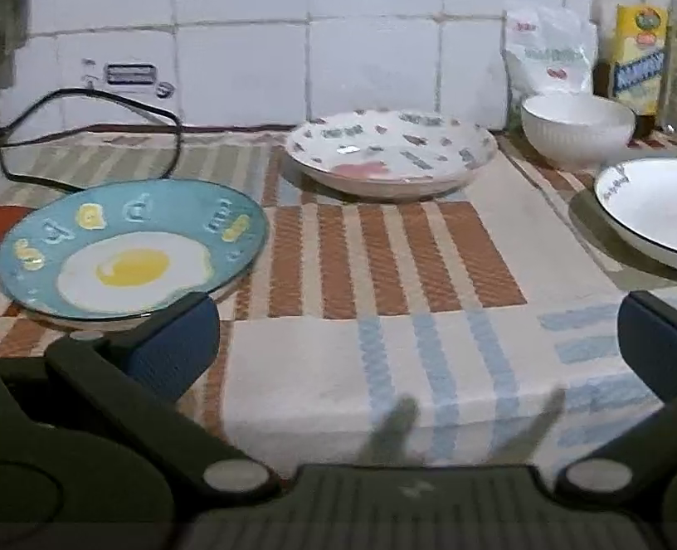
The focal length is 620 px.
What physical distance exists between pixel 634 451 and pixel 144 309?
1.172 feet

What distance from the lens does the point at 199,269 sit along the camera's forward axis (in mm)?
436

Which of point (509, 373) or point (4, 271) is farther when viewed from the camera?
point (4, 271)

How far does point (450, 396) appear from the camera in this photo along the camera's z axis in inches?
12.96

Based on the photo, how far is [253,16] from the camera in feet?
2.109

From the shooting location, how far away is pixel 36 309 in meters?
0.367

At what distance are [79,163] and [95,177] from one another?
0.044 meters

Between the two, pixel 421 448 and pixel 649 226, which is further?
pixel 649 226

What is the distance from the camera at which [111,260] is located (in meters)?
0.443

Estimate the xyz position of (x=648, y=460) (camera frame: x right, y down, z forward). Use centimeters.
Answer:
(3.5, 2.4, 6.5)

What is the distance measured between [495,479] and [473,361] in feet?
0.963

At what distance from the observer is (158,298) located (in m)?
0.403

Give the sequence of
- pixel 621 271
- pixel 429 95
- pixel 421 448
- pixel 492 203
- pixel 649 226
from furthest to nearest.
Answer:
1. pixel 429 95
2. pixel 492 203
3. pixel 649 226
4. pixel 621 271
5. pixel 421 448

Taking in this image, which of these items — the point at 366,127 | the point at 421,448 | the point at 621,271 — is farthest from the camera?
the point at 366,127

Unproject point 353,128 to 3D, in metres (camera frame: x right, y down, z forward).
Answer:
(0.015, -0.155, 0.644)

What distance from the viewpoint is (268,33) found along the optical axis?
2.147 ft

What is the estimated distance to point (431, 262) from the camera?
449 mm

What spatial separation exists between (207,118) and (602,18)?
485 mm

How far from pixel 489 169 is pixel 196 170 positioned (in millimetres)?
292

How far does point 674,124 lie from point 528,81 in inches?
8.10

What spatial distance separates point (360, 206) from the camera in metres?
0.528

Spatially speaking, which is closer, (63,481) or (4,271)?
(63,481)

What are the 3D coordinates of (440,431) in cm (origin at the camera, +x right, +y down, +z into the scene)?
(5.4, 8.7, 33.0)
